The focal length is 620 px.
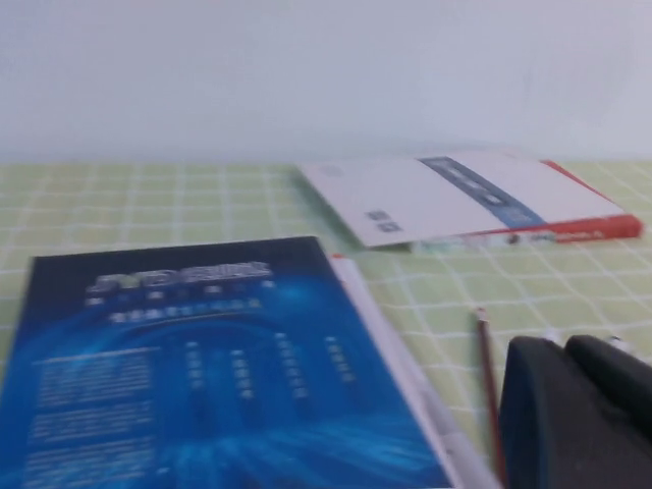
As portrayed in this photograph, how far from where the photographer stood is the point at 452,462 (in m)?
0.327

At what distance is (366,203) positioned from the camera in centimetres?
62.0

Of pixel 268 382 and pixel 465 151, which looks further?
pixel 465 151

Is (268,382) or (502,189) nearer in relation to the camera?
(268,382)

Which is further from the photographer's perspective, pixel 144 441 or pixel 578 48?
pixel 578 48

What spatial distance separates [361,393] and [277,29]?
1.558 feet

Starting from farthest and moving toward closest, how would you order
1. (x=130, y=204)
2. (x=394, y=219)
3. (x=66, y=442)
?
(x=130, y=204)
(x=394, y=219)
(x=66, y=442)

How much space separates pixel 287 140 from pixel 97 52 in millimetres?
230

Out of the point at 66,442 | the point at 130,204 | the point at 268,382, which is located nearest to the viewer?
the point at 66,442

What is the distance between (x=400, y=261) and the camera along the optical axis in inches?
21.82

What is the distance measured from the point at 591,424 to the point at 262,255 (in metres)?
0.390

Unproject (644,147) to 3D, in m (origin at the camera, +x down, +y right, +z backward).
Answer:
(-0.140, 0.429, -0.823)

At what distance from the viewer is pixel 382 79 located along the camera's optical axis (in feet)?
2.394

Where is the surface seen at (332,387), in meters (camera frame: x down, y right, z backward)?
(0.074, 0.007, -0.341)

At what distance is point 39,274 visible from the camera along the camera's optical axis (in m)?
0.427

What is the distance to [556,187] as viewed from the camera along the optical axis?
2.212 feet

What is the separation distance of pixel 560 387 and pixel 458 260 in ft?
1.564

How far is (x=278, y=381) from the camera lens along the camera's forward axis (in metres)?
0.344

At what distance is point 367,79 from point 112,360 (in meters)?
0.489

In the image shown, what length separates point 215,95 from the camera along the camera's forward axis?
0.710 metres

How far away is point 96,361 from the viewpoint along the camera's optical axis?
0.353 metres

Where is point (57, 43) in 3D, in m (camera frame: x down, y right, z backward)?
(-0.223, -0.278, -0.659)

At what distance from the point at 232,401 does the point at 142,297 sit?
117 mm
